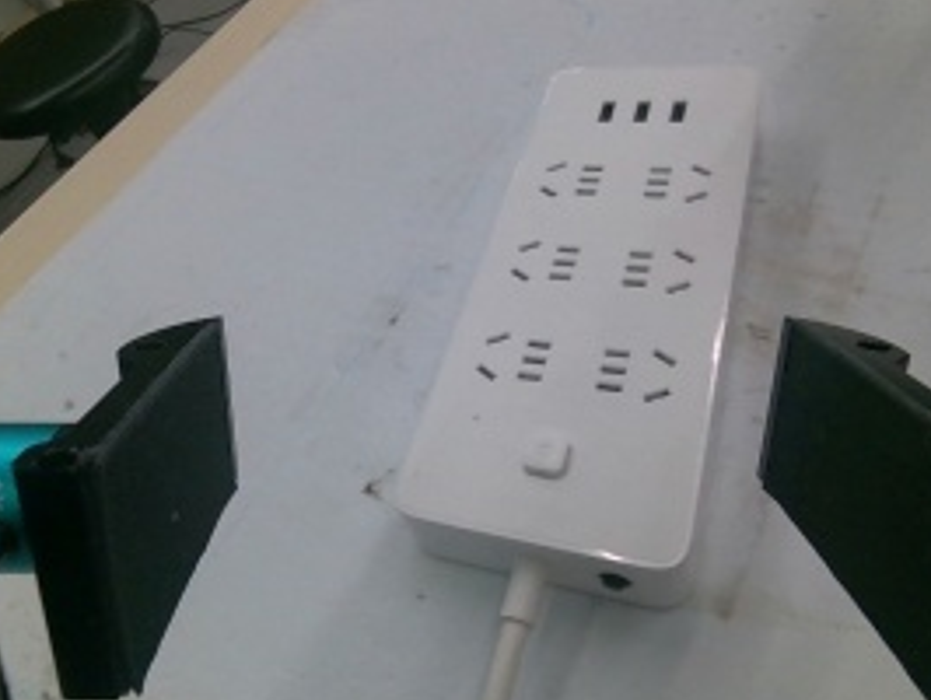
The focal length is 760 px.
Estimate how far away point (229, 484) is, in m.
0.109
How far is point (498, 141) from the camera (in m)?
0.362
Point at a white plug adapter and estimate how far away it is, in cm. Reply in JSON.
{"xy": [551, 474], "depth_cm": 21.8}
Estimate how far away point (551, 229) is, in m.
0.277
